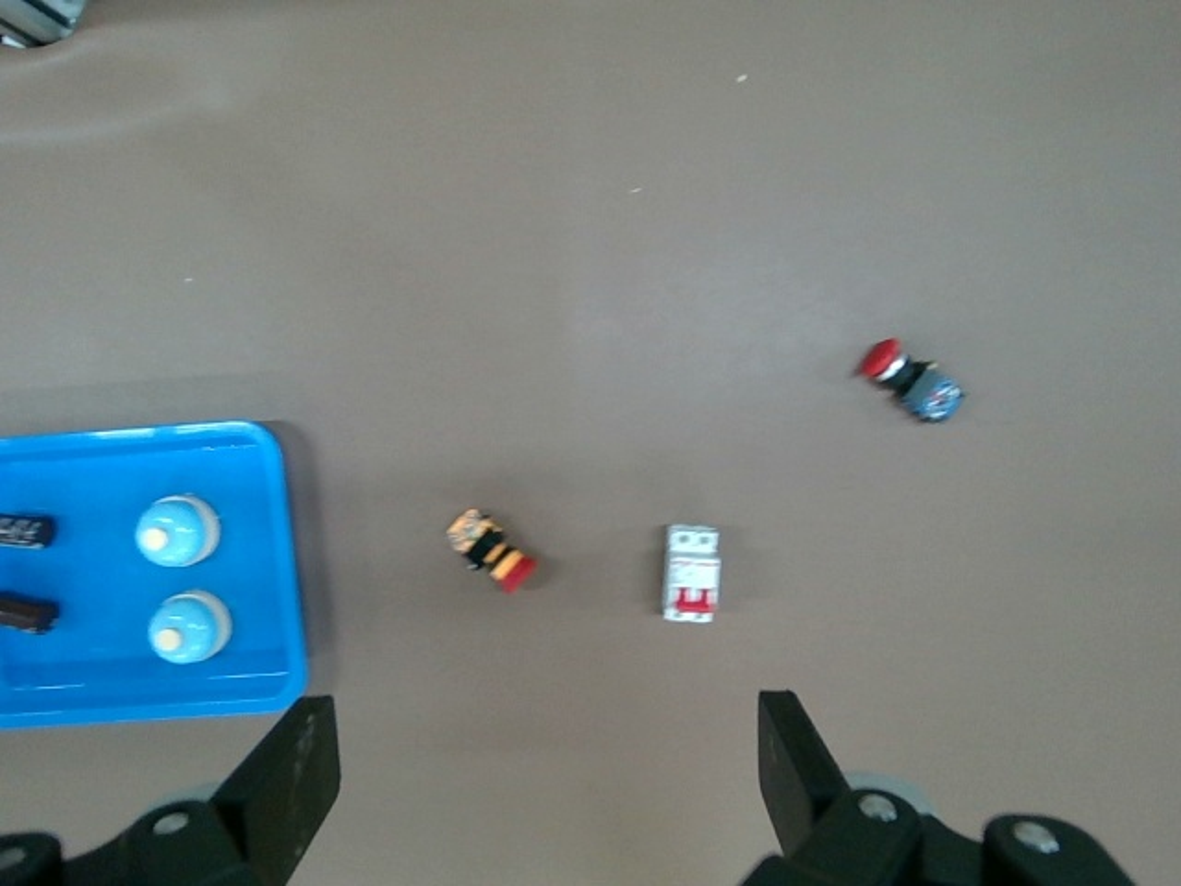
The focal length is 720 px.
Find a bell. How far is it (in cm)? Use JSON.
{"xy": [178, 532], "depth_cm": 61.4}
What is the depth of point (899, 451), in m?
0.617
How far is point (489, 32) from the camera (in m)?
0.603
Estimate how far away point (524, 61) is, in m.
0.604
